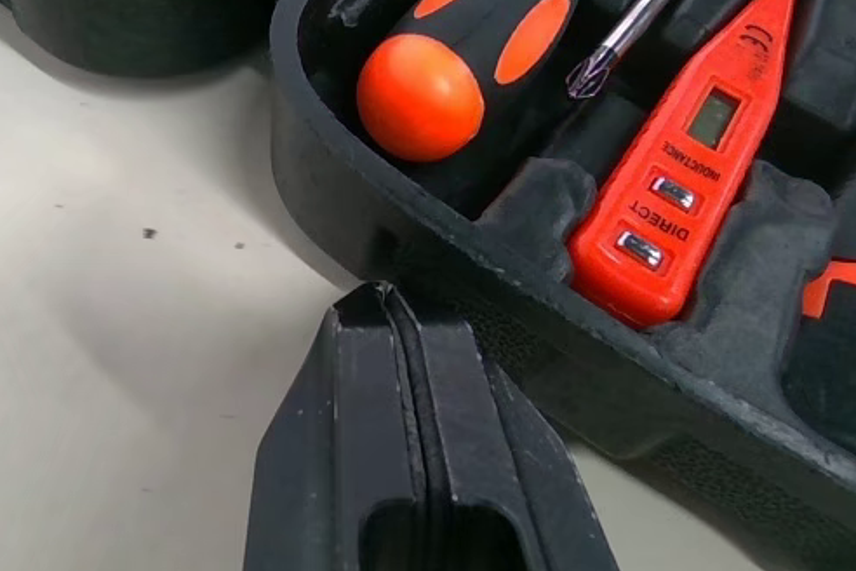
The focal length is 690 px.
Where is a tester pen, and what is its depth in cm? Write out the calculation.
Pixel: (686, 157)
Edges: (646, 122), (747, 169)
Size in pixels = √((747 - 646)² + (169 - 122)²) = 111 px
Actual size ≈ 1.8 cm
Distance = focal length · actual size / size in pixels = 690 · 1.8 / 111 = 11.2 cm
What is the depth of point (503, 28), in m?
0.111
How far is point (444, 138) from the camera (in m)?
0.107
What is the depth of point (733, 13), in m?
0.135
